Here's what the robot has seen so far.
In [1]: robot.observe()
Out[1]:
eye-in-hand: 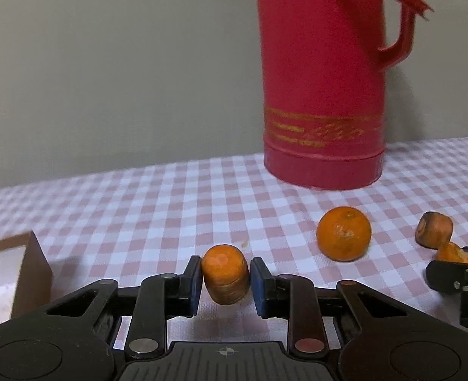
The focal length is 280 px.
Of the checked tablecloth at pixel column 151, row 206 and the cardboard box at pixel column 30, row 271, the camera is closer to the cardboard box.
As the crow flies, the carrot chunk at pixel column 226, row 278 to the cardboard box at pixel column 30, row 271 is 14.1 cm.
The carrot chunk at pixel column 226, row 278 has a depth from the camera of 13.7 cm.
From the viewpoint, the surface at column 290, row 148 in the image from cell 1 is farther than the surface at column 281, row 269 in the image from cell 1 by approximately 9.8 cm.
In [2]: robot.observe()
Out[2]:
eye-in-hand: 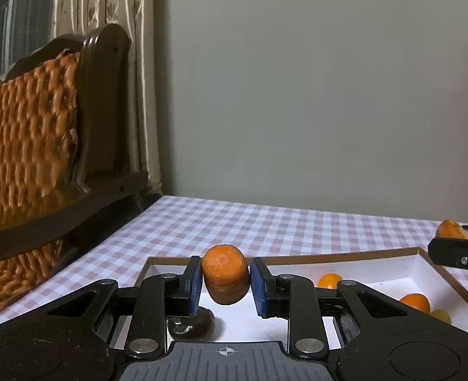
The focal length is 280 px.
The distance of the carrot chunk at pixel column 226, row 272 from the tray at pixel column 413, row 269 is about 29.1 cm.
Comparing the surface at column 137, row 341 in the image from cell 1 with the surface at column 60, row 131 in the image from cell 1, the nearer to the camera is the surface at column 137, row 341 in the image from cell 1.
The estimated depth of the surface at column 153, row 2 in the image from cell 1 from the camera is 31.9 cm.
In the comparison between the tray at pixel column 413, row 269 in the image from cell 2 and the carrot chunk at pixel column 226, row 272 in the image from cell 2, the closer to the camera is the carrot chunk.
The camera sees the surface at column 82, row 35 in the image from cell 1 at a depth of 32.6 cm.
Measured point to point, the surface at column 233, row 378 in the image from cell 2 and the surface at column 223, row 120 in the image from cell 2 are 58.5 cm apart.
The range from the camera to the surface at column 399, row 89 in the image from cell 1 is 39.6 cm.
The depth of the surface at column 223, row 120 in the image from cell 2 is 60.2 cm.
